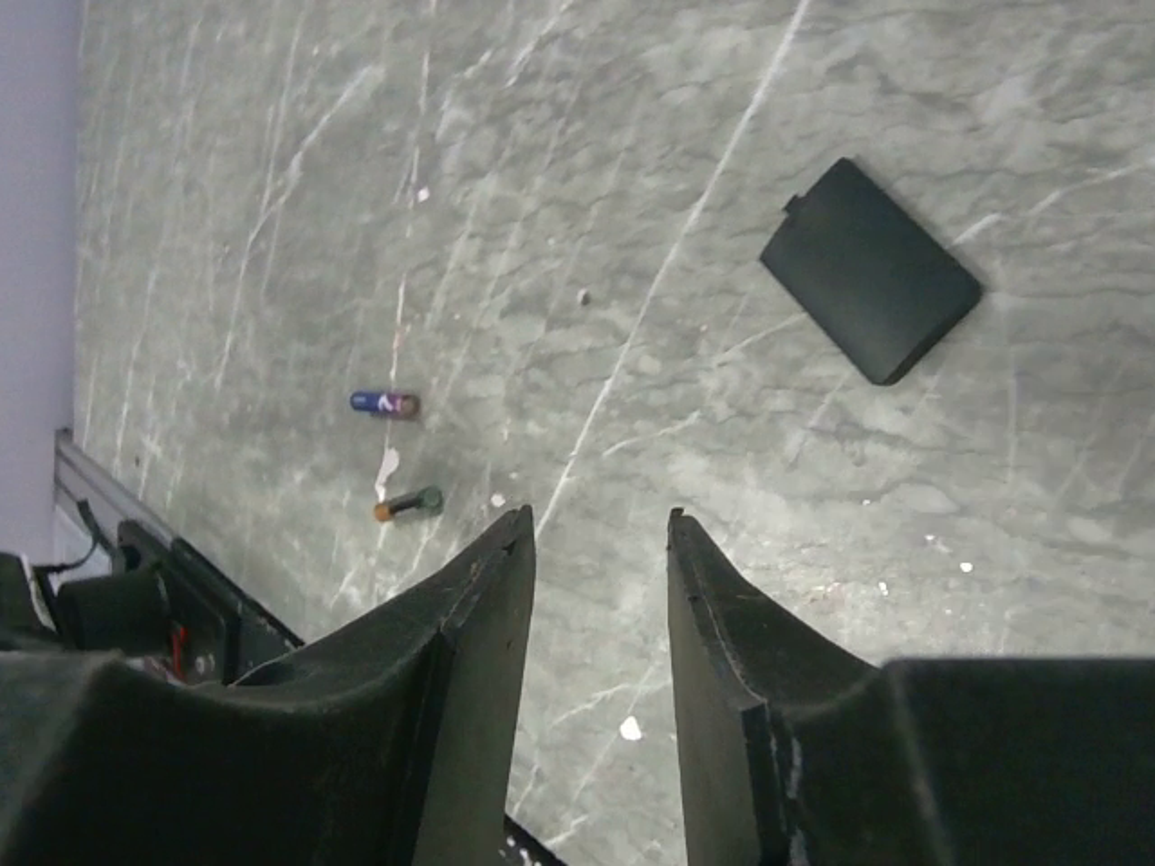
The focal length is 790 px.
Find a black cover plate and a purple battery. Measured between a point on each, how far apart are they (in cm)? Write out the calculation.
Black cover plate: pixel (870, 275), depth ~ 21.4 cm
Purple battery: pixel (387, 405), depth ~ 36.2 cm
Difference in the image plane ~ 18.1 cm
Depth difference = 36.2 - 21.4 = 14.8 cm
Straight-line distance = sqrt(difference in the image plane**2 + depth difference**2) = sqrt(18.1**2 + 14.8**2) = 23.4 cm
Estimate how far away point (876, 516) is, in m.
0.224
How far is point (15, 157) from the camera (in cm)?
65.4
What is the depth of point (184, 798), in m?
0.040
